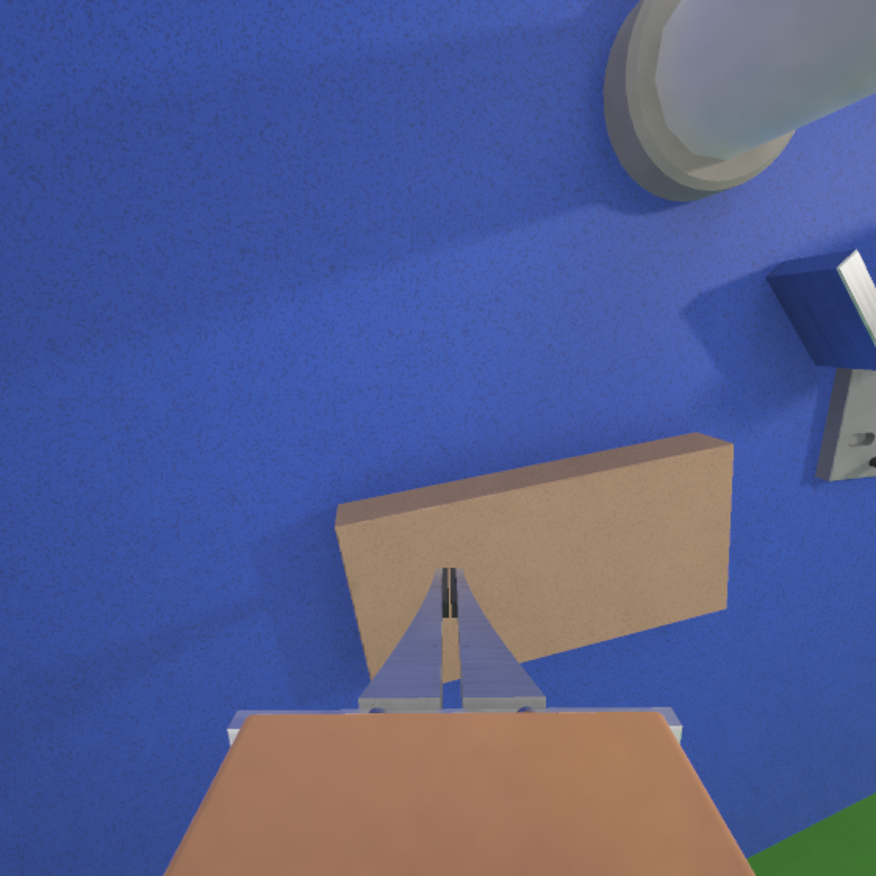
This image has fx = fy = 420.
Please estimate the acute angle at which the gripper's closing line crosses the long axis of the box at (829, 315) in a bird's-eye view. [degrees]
~48°
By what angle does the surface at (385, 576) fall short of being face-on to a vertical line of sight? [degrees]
~0°
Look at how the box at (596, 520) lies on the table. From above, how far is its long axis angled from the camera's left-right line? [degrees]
~8°
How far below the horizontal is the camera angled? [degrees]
~73°
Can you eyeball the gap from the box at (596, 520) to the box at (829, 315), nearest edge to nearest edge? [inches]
~3.0 inches
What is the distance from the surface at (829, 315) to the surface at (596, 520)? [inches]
~6.1 inches
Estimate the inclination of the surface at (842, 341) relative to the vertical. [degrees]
~0°
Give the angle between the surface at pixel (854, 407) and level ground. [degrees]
~1°
